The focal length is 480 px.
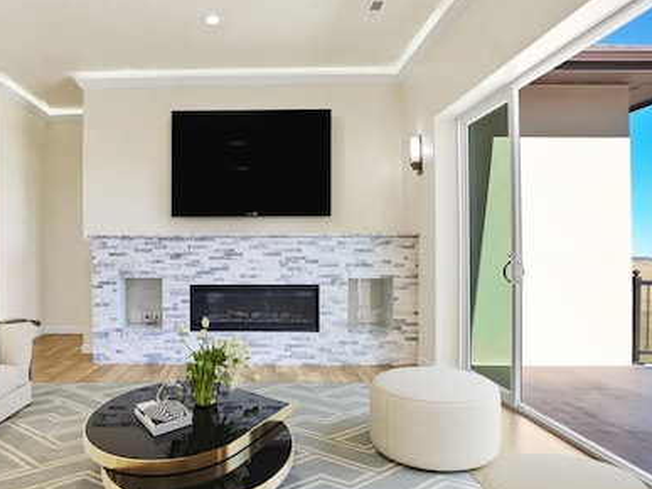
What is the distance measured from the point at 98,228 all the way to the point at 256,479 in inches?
158

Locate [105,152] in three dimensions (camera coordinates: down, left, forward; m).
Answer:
(-1.00, 2.41, 5.00)

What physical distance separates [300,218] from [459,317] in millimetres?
1867

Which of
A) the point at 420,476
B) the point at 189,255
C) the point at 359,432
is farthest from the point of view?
the point at 189,255

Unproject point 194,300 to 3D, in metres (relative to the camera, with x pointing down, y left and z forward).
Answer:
(0.60, 1.41, 4.94)

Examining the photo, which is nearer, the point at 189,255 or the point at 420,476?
the point at 420,476

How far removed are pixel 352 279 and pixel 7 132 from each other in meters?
4.27

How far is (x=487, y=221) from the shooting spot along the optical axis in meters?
4.14

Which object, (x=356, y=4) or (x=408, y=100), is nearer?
(x=356, y=4)

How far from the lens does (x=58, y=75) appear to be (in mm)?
4930

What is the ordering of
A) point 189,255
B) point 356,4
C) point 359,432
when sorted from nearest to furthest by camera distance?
1. point 359,432
2. point 356,4
3. point 189,255

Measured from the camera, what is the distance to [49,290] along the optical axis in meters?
5.99

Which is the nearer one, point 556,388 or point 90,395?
point 90,395

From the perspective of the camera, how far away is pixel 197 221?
5121 millimetres

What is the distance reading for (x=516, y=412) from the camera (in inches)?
144

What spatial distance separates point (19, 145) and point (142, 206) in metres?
1.91

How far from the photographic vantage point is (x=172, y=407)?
2.18 meters

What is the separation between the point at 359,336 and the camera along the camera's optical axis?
5064mm

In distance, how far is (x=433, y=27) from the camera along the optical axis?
4.35m

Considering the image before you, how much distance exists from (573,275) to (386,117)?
2526 millimetres

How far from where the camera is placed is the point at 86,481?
2167 mm

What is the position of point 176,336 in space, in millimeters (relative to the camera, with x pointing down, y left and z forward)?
(961, 1578, 4812)

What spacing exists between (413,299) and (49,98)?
4919mm
